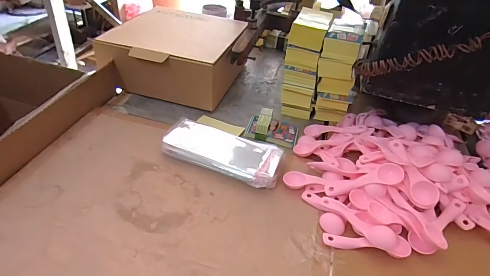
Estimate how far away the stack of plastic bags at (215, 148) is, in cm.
53.1
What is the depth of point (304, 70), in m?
0.607
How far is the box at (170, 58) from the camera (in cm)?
72.8
